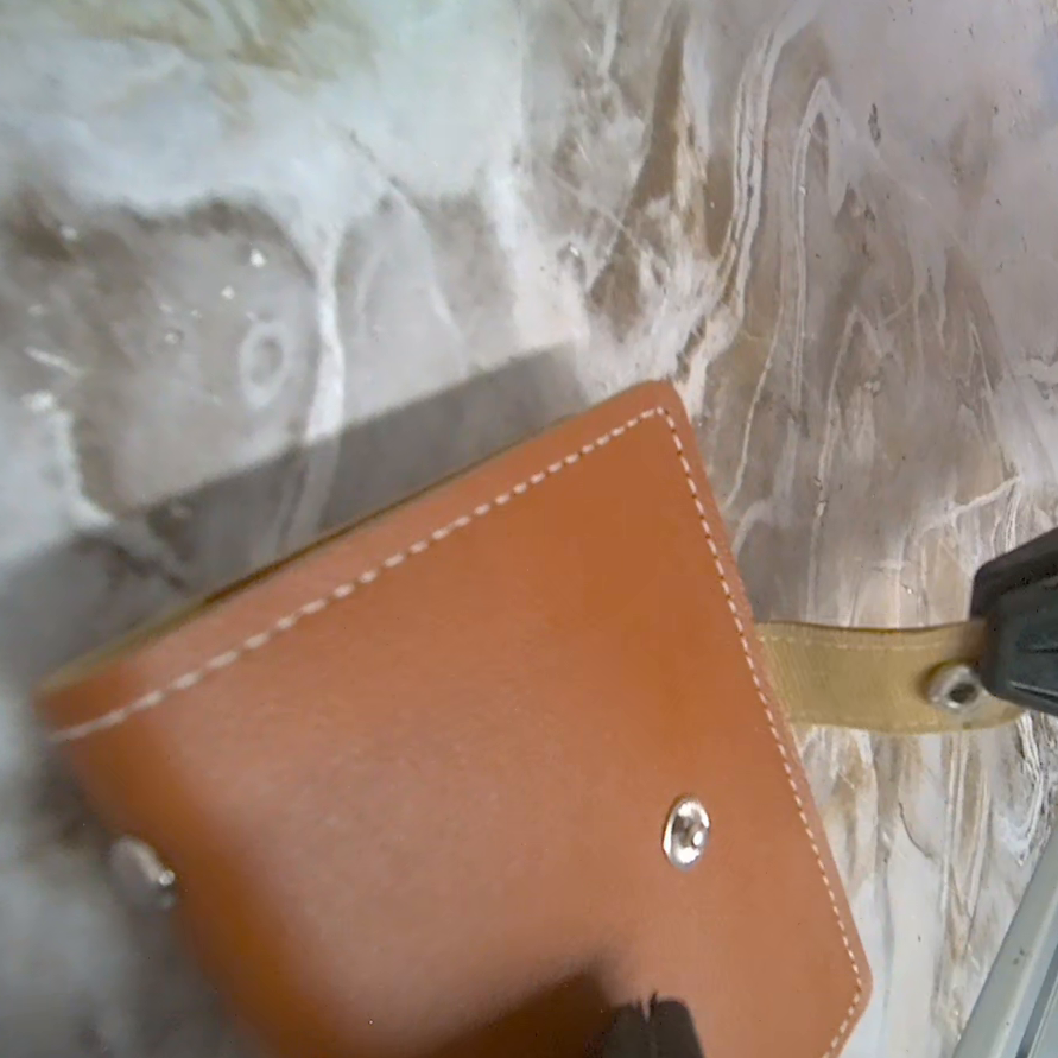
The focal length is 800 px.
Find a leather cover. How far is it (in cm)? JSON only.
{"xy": [401, 746], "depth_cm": 7.8}
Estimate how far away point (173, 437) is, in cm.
8.0
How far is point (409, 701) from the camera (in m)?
0.078
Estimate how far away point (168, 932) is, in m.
0.076
